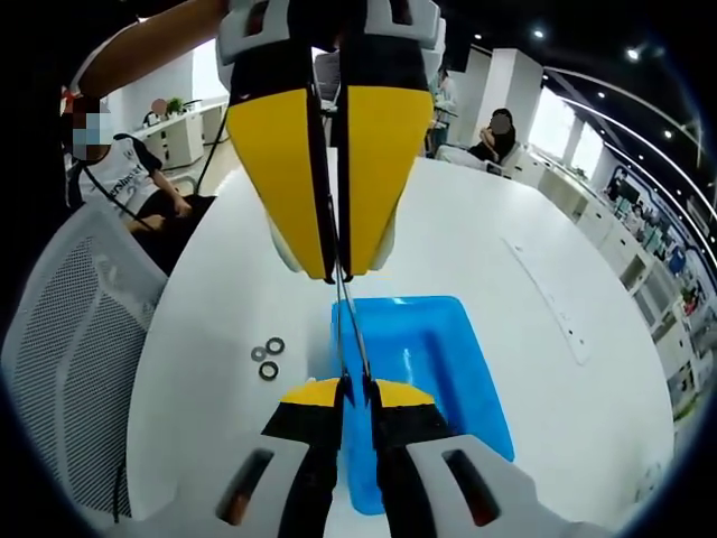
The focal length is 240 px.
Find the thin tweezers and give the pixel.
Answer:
(356,324)

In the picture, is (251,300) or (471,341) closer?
(471,341)

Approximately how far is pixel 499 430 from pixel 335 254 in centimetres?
18.2

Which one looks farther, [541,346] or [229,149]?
[229,149]

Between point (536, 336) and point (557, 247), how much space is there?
37.2 cm

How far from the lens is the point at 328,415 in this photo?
0.241 feet

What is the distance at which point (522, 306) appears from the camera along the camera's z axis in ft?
0.966

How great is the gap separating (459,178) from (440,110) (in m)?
1.281

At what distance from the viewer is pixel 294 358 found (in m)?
0.207

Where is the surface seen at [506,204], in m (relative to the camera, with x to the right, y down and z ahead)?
(0.419, -0.201, 0.570)

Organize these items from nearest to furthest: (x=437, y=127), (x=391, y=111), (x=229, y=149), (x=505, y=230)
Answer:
(x=391, y=111)
(x=505, y=230)
(x=437, y=127)
(x=229, y=149)

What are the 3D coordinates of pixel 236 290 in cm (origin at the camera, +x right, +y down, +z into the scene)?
(-14.5, 1.9, 25.0)

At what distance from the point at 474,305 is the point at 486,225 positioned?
0.245 meters

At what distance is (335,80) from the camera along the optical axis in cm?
62.4

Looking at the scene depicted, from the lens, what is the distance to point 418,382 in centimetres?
20.2

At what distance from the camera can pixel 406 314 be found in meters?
0.219

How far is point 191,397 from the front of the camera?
6.07 inches

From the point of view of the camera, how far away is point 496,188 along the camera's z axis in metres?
0.654
